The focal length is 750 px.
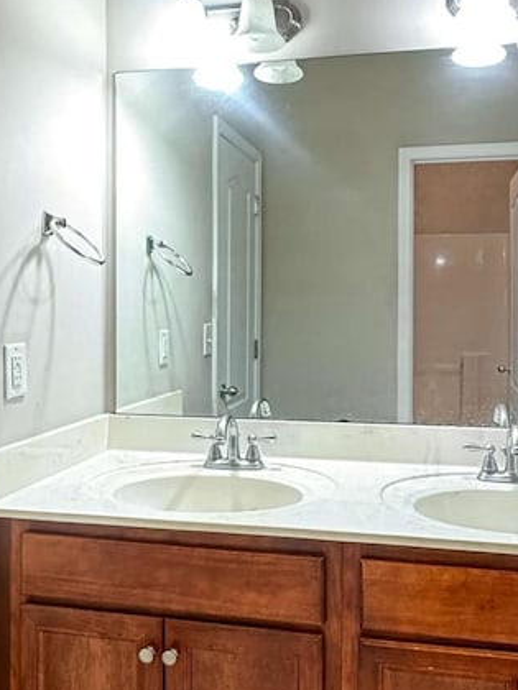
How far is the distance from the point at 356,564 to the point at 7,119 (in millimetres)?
1150

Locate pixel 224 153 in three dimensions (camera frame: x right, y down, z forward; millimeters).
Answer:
(-89, -507, 2014)

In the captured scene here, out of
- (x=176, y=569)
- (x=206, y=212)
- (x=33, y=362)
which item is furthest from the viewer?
(x=206, y=212)

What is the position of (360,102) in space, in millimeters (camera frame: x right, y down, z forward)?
(261, -612, 1906)

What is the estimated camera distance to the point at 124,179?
2076 mm

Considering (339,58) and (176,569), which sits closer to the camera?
(176,569)

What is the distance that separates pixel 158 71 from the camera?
204 cm

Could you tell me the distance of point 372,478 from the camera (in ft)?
5.59

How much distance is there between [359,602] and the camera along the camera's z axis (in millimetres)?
1319

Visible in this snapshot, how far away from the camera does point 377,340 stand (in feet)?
6.20

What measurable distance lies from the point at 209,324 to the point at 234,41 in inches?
28.3

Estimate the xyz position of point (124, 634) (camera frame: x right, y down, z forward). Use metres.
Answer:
(-0.26, 0.56, 1.43)

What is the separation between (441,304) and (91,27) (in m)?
1.15

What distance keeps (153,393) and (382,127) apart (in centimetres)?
92

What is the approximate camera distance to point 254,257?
1.98m

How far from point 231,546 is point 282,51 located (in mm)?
1269

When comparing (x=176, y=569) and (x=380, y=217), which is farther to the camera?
(x=380, y=217)

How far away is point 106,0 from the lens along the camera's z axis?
206 cm

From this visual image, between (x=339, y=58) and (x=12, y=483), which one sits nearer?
(x=12, y=483)

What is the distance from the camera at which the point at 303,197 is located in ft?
6.38

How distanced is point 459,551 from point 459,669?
0.21 metres

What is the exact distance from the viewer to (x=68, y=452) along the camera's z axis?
1822 mm

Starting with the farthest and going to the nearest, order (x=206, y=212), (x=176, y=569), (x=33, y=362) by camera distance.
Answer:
1. (x=206, y=212)
2. (x=33, y=362)
3. (x=176, y=569)
